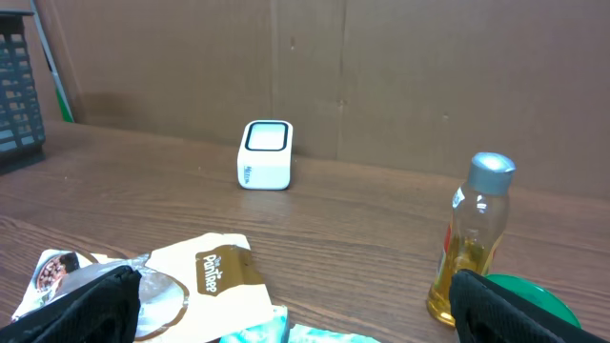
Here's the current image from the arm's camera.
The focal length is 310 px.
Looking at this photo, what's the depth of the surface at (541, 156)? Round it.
approximately 51 cm
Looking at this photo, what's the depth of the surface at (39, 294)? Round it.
approximately 30 cm
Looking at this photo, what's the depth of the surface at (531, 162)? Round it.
approximately 52 cm
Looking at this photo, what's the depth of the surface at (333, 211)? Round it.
approximately 47 cm
